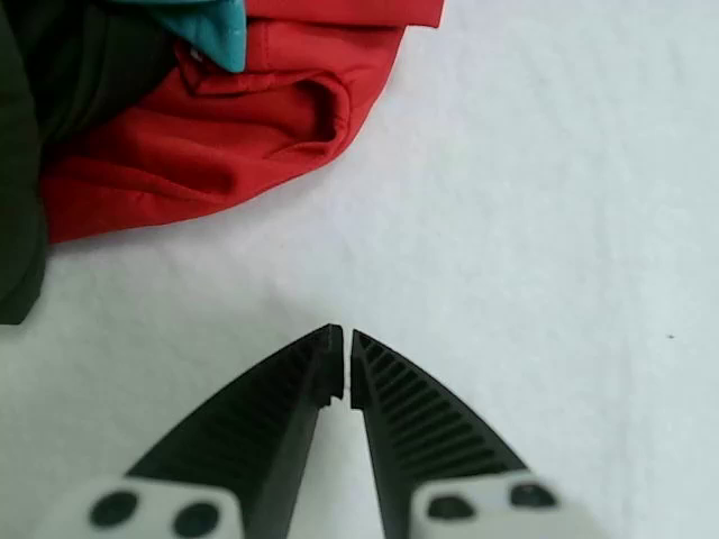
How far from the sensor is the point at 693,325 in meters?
0.159

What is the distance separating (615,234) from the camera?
0.164 meters

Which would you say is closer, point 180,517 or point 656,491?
point 180,517

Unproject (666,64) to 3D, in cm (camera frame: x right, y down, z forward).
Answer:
(9.9, -6.9, 17.1)

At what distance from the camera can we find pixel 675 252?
6.40 inches

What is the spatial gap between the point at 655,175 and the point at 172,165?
151mm

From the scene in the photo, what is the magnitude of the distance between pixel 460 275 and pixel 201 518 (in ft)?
0.358

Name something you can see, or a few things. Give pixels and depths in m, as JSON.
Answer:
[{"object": "red shirt", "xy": [226, 125], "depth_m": 0.151}]

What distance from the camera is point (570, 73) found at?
0.560ft

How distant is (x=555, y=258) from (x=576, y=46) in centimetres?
7.3

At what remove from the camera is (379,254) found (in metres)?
0.162

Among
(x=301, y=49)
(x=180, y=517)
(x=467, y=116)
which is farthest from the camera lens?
(x=467, y=116)

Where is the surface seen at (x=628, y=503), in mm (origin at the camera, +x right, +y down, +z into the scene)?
(77, 70, 153)

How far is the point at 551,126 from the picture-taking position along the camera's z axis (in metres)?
0.168

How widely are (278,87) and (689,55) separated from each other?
0.138 metres

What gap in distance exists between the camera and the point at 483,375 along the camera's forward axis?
158 mm

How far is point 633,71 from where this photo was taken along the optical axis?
0.171 meters

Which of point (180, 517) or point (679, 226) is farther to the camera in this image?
point (679, 226)
